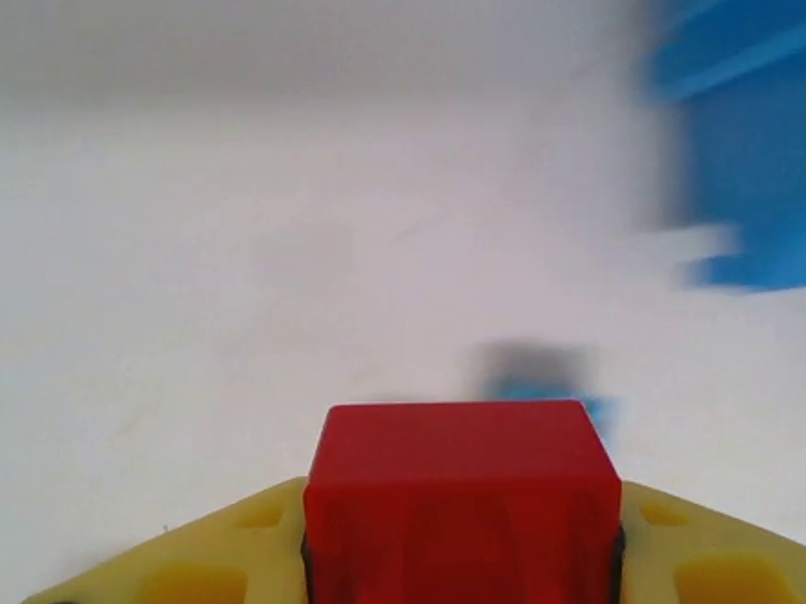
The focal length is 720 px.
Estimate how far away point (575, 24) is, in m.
0.231
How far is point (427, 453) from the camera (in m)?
0.077
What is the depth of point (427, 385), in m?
0.221
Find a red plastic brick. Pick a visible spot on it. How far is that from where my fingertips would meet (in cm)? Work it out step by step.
Where the fingertips would meet: pixel (467, 521), depth ~ 9.4 cm
Red plastic brick: pixel (464, 520), depth ~ 7.2 cm
Ahead = object depth - fingertip depth = 7.2 - 9.4 = -2.2 cm
Right of the fingertips ~ -0.1 cm
Down from the fingertips ~ -0.8 cm
Straight-line distance = sqrt(ahead**2 + right**2 + down**2) = sqrt((-2.2)**2 + (-0.1)**2 + (-0.8)**2) = 2.3 cm
